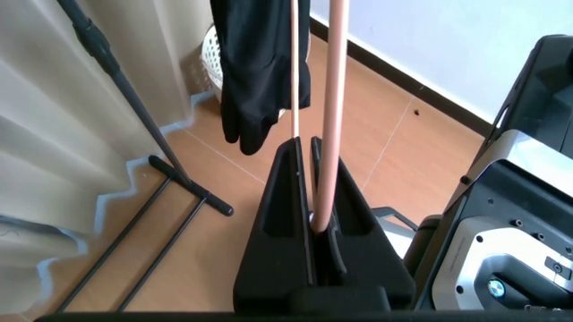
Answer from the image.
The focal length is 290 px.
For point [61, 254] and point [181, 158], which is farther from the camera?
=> Point [181, 158]
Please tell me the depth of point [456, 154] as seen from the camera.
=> ~53.6 inches
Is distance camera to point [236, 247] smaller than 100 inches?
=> Yes
